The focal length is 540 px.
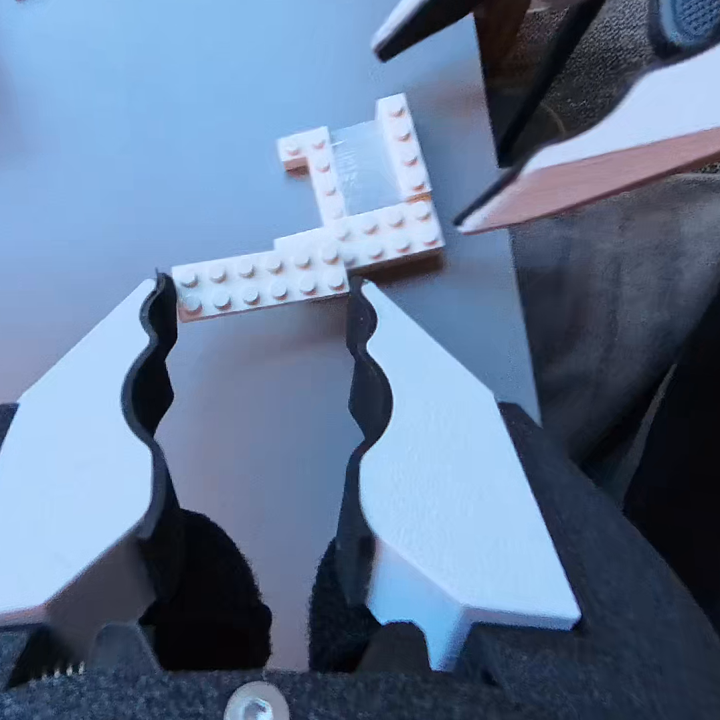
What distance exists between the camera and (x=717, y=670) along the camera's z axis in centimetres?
6.6

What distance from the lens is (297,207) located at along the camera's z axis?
0.172 m

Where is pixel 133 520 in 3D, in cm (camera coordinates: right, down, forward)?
(-3.1, 2.1, 6.9)

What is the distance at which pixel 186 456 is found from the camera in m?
0.162

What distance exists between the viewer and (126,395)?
8.9 cm

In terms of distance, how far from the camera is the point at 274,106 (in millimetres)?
176

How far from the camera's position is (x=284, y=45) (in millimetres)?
178

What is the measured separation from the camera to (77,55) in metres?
0.175

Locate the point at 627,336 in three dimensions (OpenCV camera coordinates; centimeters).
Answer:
(13.2, -1.4, 30.8)

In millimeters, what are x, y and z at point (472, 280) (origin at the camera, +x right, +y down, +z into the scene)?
(31, -25, 172)

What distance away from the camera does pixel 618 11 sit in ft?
3.211

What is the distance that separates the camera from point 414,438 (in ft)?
0.295
